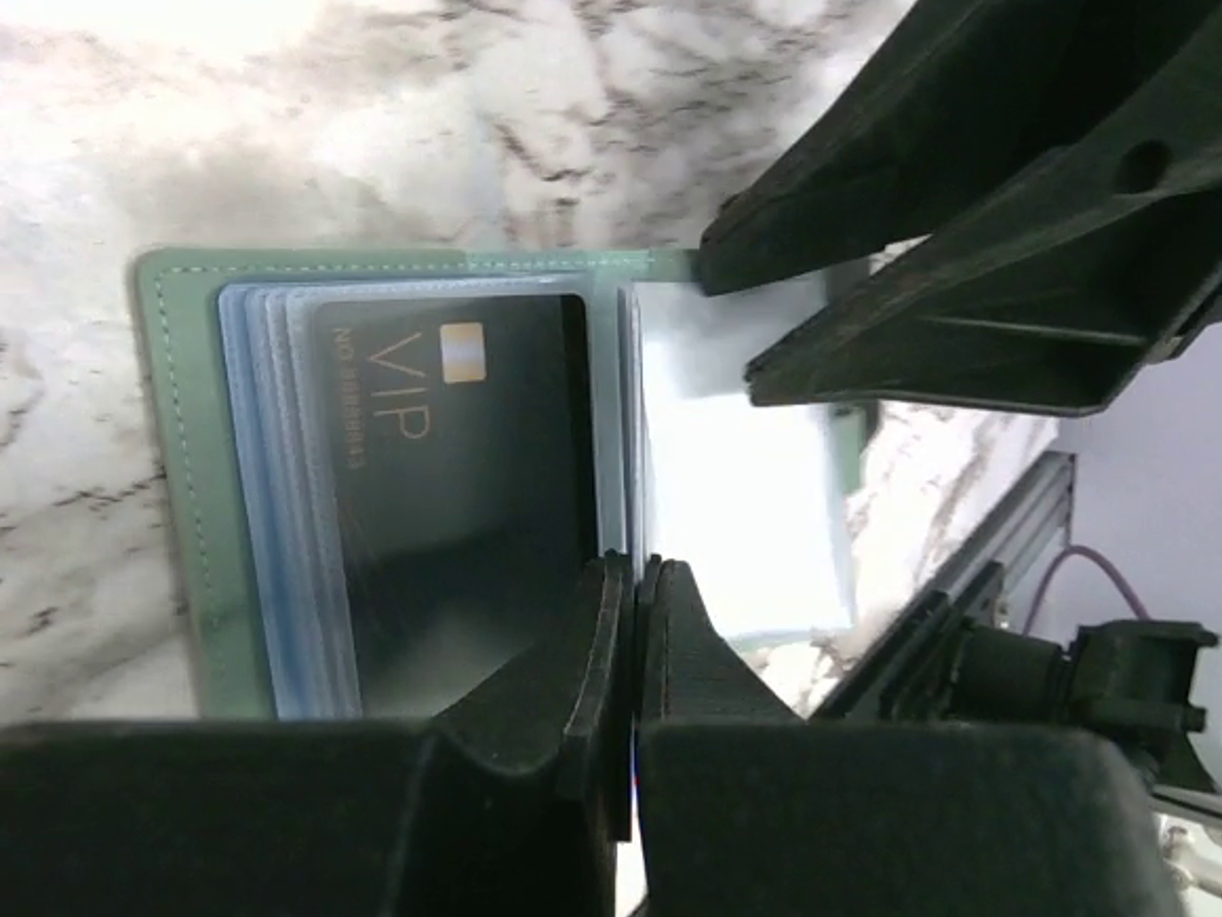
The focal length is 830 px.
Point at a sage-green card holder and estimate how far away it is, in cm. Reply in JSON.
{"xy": [401, 431], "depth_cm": 14.9}
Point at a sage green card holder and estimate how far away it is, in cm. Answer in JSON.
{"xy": [175, 283], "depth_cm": 13.6}
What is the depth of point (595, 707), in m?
0.08
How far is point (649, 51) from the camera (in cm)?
22.4
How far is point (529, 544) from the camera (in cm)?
16.5
